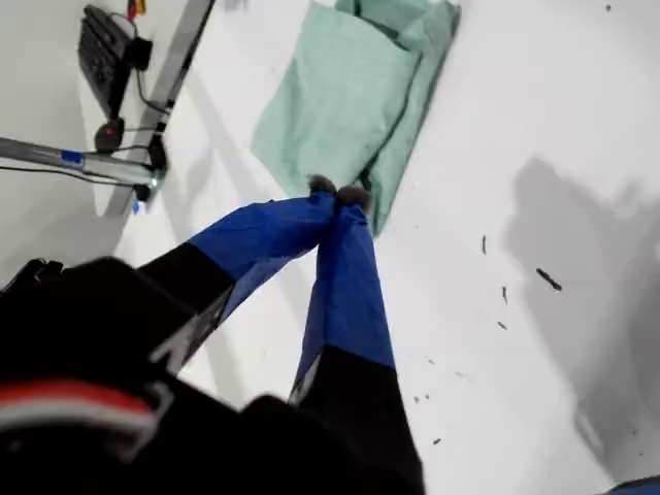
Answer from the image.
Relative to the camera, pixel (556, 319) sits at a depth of 24.9 centimeters.
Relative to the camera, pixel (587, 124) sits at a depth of 24.7 centimeters.
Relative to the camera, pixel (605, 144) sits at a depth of 24.0 centimeters.
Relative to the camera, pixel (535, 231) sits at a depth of 26.1 centimeters.
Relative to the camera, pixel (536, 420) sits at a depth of 25.1 centimeters.
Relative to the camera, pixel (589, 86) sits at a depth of 24.8 centimeters.
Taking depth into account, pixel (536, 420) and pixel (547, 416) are 0.6 centimeters apart.
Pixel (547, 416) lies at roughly 24.8 centimeters from the camera.
